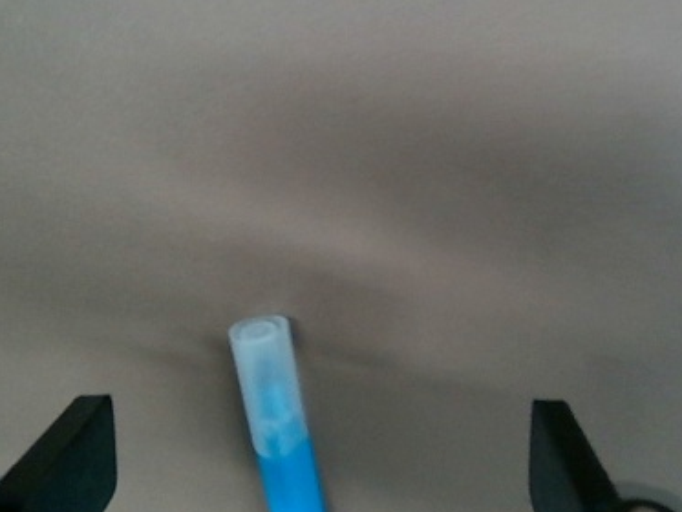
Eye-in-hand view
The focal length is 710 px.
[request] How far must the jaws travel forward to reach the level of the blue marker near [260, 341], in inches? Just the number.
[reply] 1.0
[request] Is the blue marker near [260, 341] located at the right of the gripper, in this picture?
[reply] no
